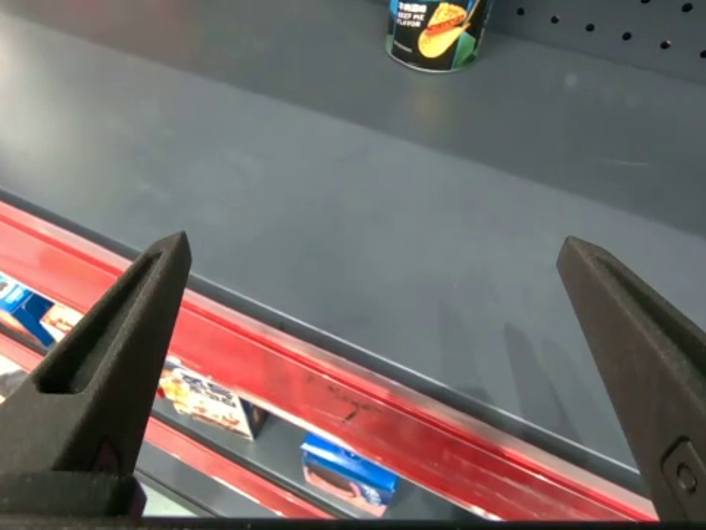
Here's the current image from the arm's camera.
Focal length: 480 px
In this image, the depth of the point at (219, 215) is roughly 0.258 metres.
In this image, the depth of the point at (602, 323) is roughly 0.108 metres.
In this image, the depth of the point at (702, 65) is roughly 0.371 metres.
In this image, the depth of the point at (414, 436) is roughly 0.205 metres.
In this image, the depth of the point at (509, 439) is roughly 0.185 metres.
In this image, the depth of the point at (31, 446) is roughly 0.066 metres.
